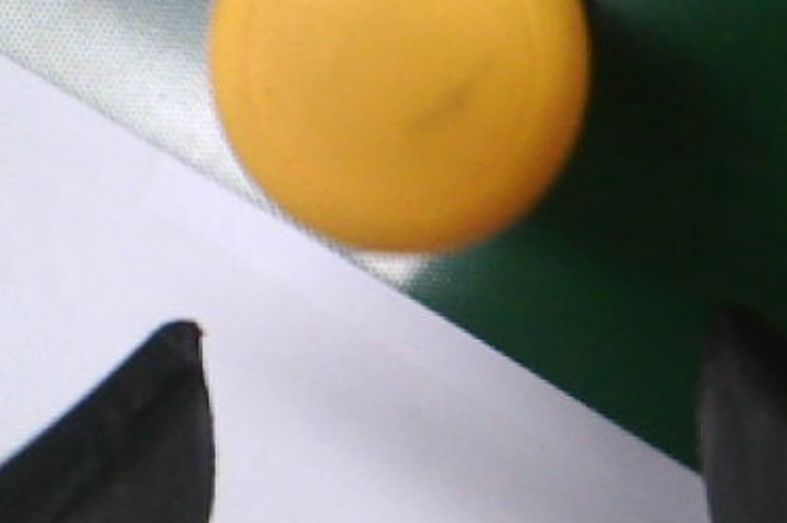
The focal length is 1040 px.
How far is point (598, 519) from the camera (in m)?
0.25
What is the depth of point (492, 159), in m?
0.10
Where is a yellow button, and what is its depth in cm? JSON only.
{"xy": [401, 64], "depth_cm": 9.5}
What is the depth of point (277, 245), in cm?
25.3
